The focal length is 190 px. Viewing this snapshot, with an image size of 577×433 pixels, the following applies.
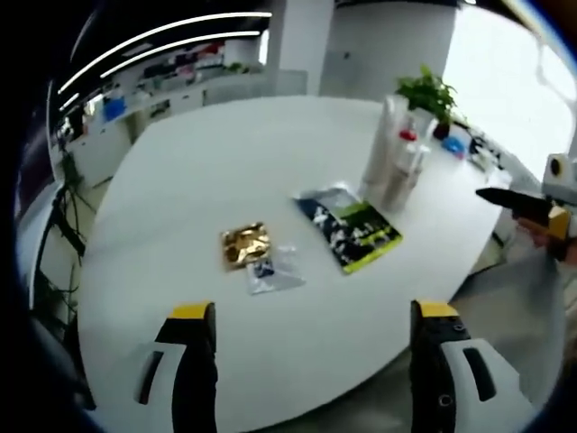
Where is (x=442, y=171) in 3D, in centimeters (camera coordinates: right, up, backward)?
(43.8, 16.2, -49.3)

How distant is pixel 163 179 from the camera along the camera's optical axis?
1.067 ft

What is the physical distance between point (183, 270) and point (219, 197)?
144mm

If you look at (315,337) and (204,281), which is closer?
(315,337)

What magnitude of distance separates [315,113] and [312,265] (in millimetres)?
698

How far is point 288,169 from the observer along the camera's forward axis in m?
0.376

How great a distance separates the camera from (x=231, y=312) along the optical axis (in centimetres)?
18.0

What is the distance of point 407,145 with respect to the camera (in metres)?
0.244

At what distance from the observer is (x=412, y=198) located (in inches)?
14.03

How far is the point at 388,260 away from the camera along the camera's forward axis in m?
0.248

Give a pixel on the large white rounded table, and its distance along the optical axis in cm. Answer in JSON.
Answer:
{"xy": [225, 180], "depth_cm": 33.4}

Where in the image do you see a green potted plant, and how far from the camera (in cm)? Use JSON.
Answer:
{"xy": [427, 93], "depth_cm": 65.6}

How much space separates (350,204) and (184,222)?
0.894 feet

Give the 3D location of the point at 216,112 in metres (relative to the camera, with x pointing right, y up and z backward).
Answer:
(-0.399, 0.484, -0.677)

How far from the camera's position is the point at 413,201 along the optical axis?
35.1cm

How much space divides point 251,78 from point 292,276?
1.302 m

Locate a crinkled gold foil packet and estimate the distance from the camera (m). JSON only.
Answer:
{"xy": [244, 246], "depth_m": 0.240}

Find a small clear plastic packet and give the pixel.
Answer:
[270,272]

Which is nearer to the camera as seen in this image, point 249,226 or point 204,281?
point 204,281

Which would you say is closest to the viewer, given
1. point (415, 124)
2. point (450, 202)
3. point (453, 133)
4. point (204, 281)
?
point (204, 281)

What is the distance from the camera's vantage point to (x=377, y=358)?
0.514 feet
